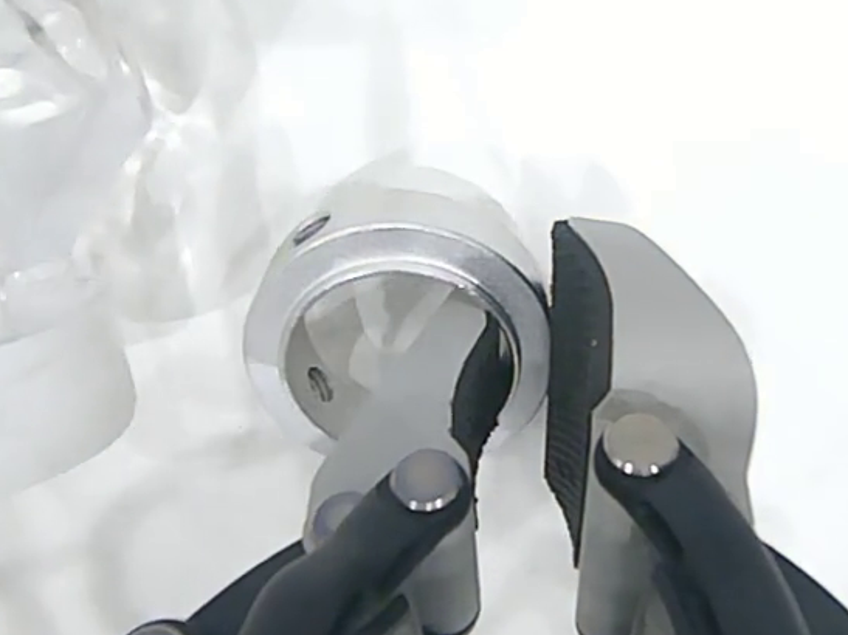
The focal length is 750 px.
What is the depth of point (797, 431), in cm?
15.0
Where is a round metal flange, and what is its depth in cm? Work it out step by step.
Location: (380, 254)
Edges: (246, 316), (544, 301)
Size in pixels = √((544 - 246)² + (316 - 301)²) = 298 px
Physical size ≈ 4.5 cm
Depth = focal length · physical size / size in pixels = 750 · 4.5 / 298 = 11.3 cm
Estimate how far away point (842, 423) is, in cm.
15.0
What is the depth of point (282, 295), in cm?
11.4
